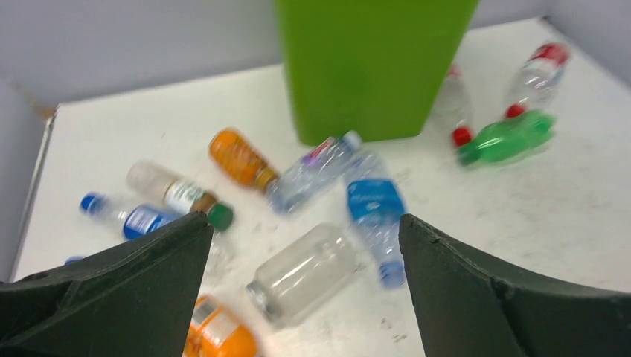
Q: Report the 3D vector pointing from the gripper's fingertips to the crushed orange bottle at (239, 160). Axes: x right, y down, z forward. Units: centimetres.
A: (-10.6, -5.1, 33.7)
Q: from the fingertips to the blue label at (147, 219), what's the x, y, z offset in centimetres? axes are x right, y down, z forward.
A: (-21.8, 3.2, 28.0)
